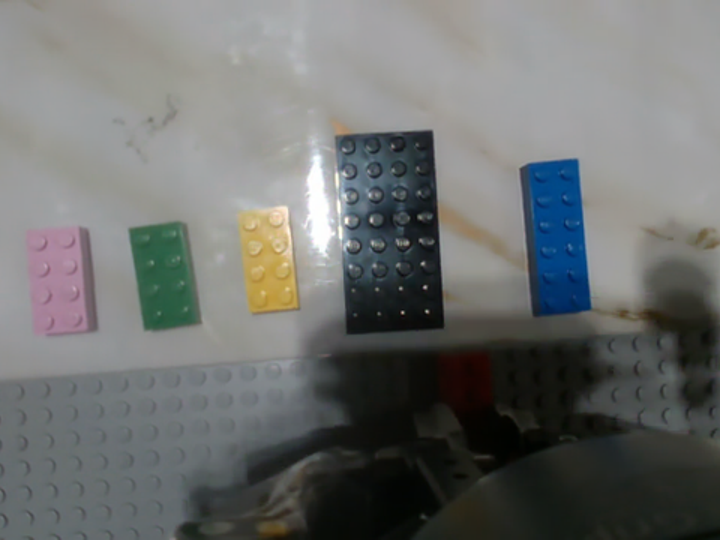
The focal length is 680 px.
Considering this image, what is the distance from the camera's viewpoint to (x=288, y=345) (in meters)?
0.22

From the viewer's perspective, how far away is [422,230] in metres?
0.22

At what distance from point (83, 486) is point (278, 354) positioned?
0.07m

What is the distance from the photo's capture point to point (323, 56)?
222mm

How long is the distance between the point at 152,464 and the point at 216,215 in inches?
3.22

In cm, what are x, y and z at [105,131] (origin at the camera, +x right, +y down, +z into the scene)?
(-8.1, -4.4, 21.7)

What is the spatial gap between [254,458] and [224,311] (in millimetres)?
48

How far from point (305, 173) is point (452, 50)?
0.207 ft

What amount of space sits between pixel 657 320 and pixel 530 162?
67 millimetres

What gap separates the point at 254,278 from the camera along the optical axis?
0.21 m

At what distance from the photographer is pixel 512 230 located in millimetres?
225

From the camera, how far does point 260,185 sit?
220mm

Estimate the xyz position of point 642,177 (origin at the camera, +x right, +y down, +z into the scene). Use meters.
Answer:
(0.094, -0.031, 0.228)

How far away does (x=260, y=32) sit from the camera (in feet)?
0.72

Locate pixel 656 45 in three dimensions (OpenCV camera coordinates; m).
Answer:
(0.099, -0.075, 0.229)

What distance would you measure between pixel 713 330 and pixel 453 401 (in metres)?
0.09

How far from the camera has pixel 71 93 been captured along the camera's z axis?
216mm

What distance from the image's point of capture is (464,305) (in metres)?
0.22
